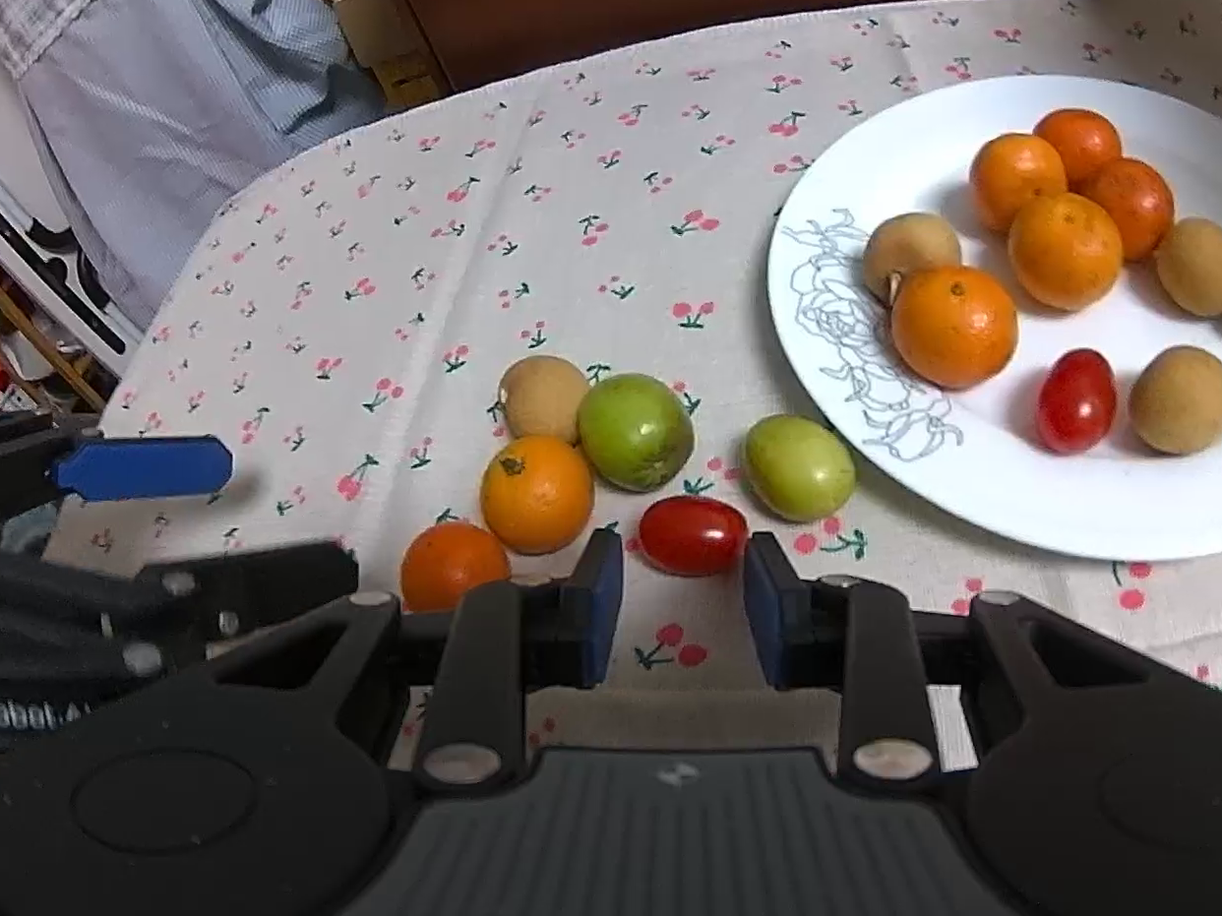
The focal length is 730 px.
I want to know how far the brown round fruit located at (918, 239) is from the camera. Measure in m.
0.20 m
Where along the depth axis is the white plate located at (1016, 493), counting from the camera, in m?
0.16 m
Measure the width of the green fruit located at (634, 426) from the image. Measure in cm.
3 cm
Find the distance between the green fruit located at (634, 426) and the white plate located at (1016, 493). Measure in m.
0.10 m
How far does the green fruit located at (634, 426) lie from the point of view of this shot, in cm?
19 cm
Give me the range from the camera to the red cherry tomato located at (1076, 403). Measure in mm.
157 mm
